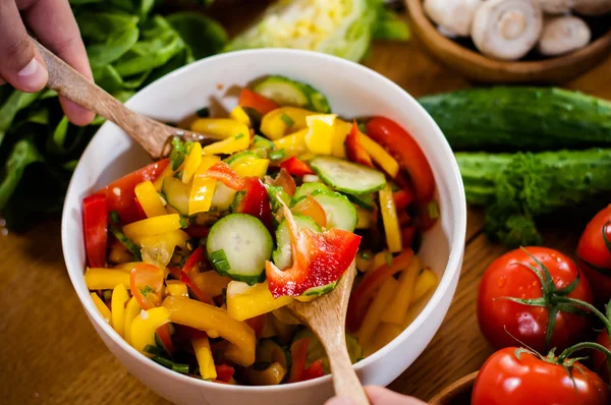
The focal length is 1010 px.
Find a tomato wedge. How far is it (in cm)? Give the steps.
Pixel: (404, 155)
Endpoints: (376, 117), (434, 193)
Apparent span = √((434 - 376)² + (193 - 117)²) = 96 px
True span ≈ 5.8 cm
Depth = focal length × true span / apparent span = 1010 × 5.8 / 96 = 61.0 cm
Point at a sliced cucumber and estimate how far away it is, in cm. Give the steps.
Pixel: (347, 175)
Endpoints: (310, 164), (385, 185)
Apparent span = √((385 - 310)² + (185 - 164)²) = 78 px
True span ≈ 4.6 cm
Depth = focal length × true span / apparent span = 1010 × 4.6 / 78 = 59.6 cm
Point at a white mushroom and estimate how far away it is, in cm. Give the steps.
Pixel: (563, 36)
Endpoints: (539, 43), (589, 27)
Apparent span = √((589 - 539)² + (43 - 27)²) = 52 px
True span ≈ 3.6 cm
Depth = focal length × true span / apparent span = 1010 × 3.6 / 52 = 69.9 cm
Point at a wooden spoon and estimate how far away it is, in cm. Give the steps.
Pixel: (113, 108)
Endpoints: (32, 39), (209, 142)
Apparent span = √((209 - 32)² + (142 - 39)²) = 205 px
True span ≈ 11.9 cm
Depth = focal length × true span / apparent span = 1010 × 11.9 / 205 = 58.6 cm
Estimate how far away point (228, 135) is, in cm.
62.3
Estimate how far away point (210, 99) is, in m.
0.65
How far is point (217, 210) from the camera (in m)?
0.57
